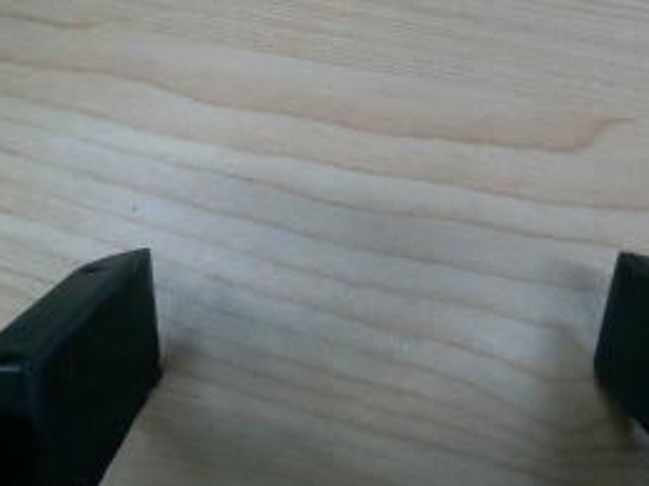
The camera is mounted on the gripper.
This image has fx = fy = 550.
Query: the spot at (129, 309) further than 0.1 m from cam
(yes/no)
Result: no
